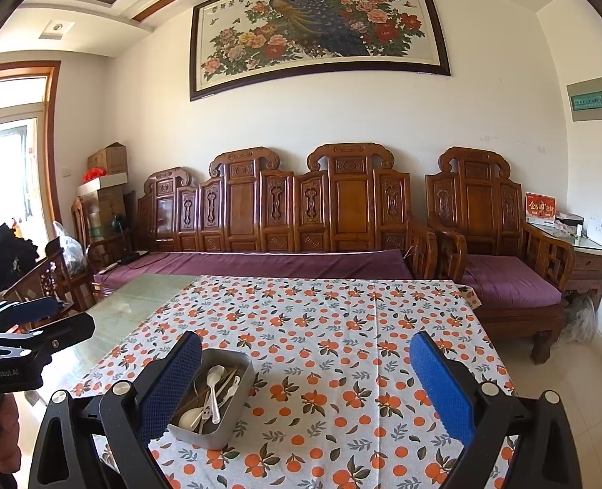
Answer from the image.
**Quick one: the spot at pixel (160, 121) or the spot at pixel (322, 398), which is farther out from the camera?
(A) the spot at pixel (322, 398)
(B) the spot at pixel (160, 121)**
B

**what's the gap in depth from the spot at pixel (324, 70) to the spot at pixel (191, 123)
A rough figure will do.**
0.3 metres

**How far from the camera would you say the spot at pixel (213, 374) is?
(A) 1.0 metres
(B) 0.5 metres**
B

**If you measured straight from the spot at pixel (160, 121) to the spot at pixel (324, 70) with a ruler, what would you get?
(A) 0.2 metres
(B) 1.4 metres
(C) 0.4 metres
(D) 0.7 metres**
B

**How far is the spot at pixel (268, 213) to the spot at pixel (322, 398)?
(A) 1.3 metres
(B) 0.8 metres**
A

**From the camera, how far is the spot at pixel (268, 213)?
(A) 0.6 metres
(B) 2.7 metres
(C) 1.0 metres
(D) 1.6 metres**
D

